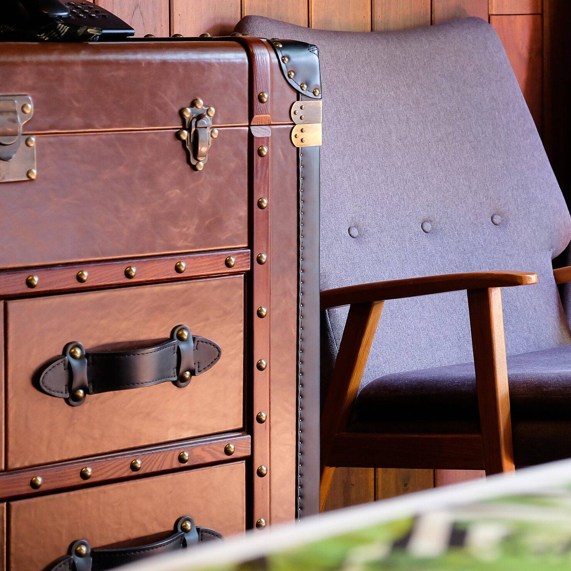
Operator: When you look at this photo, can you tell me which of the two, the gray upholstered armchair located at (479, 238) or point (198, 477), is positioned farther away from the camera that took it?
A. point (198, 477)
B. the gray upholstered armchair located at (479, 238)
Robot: B
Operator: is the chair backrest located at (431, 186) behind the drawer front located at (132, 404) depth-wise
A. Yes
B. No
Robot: A
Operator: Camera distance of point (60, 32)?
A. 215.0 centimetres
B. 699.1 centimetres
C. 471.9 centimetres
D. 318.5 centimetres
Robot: A
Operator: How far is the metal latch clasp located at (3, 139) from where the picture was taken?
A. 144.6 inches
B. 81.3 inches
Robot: B
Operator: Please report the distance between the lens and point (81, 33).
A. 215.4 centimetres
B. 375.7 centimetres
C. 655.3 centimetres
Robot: A
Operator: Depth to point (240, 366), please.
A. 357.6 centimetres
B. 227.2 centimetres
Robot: B
